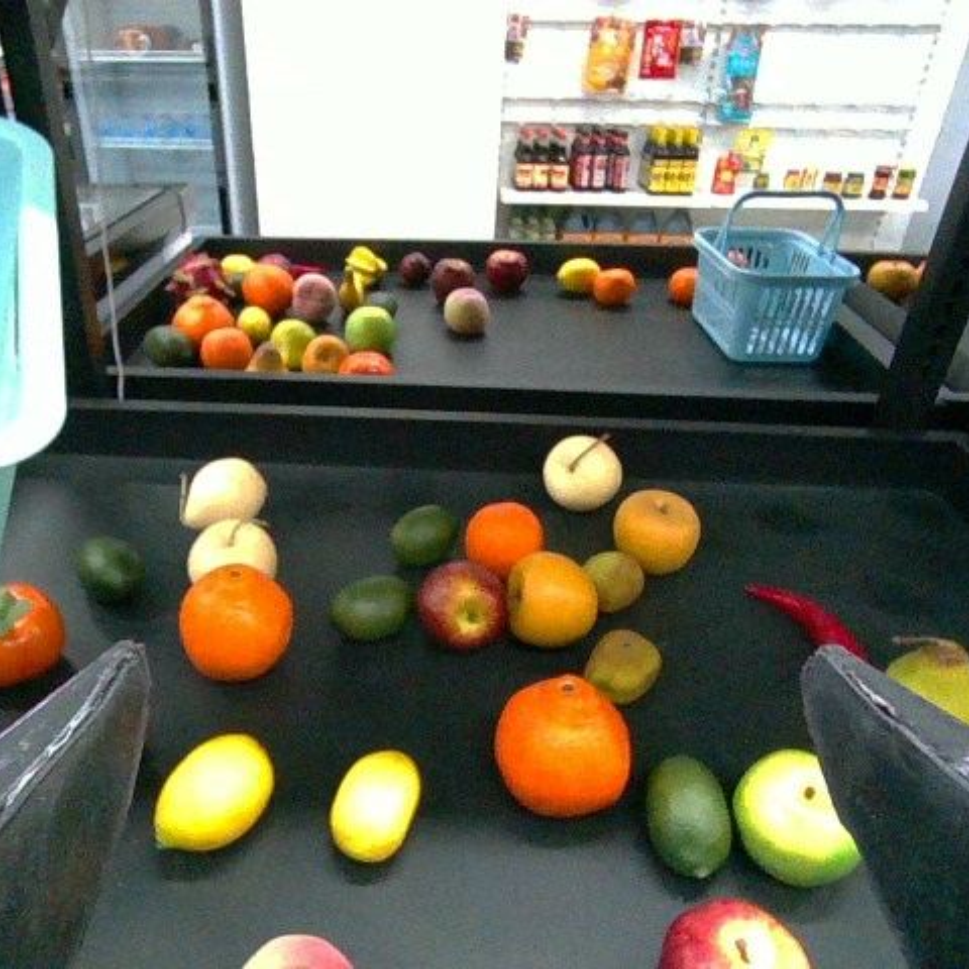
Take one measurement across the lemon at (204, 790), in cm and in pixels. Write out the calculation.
Physical size ≈ 6.5 cm
Edges: (178, 764), (245, 831)
Size in pixels = sqrt((245 - 178)^2 + (831 - 764)^2) = 95 px
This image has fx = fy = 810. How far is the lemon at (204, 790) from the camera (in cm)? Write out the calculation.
Depth = focal length * physical size / size in pixels = 810 * 6.5 / 95 = 55.4 cm
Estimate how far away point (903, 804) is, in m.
0.083
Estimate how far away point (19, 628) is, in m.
0.643
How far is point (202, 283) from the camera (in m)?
1.489
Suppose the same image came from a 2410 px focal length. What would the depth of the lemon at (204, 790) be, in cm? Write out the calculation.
Depth = focal length * physical size / size in pixels = 2410 * 6.5 / 95 = 164.9 cm
